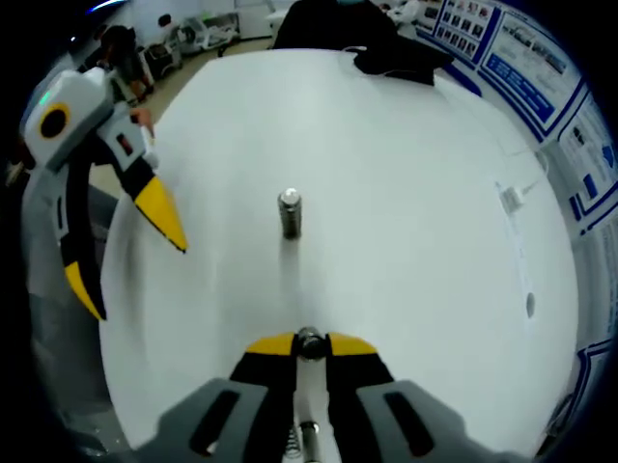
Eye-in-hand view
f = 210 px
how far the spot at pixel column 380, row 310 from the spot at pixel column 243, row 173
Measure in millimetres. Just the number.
186
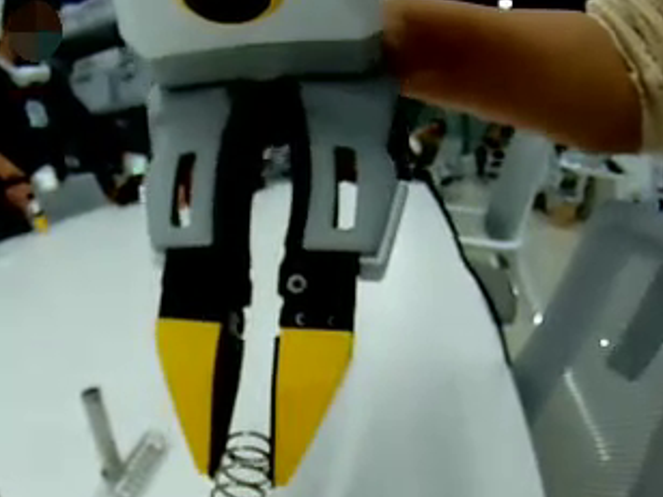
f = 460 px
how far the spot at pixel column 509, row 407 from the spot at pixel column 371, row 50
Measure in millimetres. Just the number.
255
